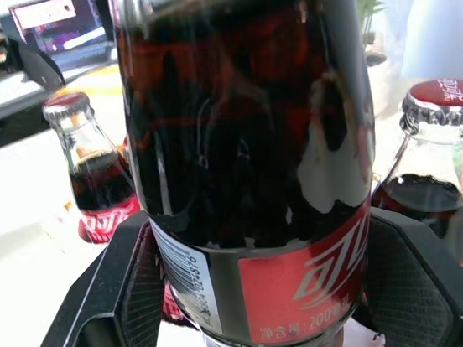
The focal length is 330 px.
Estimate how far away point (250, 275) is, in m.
0.061
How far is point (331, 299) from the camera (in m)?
0.069
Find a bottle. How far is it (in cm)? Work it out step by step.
Location: (99, 171)
Edges: (69, 172), (123, 157)
Size in pixels = √((123 − 69)² + (172 − 157)²) = 56 px
True size ≈ 3.7 cm
Depth = focal length × true size ÷ size in pixels = 330 × 3.7 ÷ 56 = 21.8 cm
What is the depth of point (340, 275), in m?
0.066
